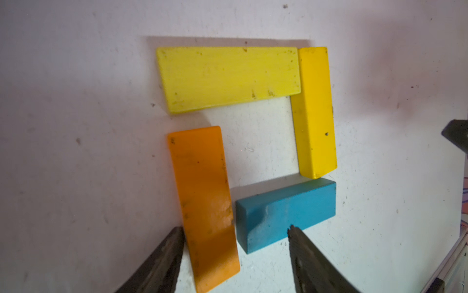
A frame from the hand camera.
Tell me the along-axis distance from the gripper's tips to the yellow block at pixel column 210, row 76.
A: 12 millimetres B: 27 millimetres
B: 27 millimetres
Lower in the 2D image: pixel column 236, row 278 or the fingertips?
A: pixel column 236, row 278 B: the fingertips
A: pixel column 236, row 278
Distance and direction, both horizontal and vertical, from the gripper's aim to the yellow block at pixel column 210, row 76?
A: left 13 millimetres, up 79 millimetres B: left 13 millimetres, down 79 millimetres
A: left 13 millimetres, up 79 millimetres
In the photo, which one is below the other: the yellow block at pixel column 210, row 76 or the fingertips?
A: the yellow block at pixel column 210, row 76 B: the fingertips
B: the fingertips
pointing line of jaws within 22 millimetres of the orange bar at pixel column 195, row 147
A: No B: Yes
A: No
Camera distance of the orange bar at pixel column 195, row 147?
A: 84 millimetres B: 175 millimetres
A: 84 millimetres
